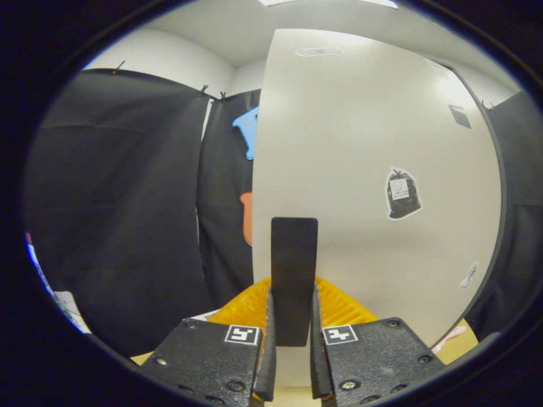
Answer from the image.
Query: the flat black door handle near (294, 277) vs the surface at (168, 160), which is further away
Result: The surface at (168, 160) is further away.
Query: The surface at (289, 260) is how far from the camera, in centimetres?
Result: Looks like 11.3 centimetres.
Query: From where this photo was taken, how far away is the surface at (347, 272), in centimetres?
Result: About 13.4 centimetres from the camera.
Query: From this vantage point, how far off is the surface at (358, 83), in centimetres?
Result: The depth is 12.9 centimetres.
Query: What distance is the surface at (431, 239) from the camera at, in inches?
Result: 4.4 inches, roughly.
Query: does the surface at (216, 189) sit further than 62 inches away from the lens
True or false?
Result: False.
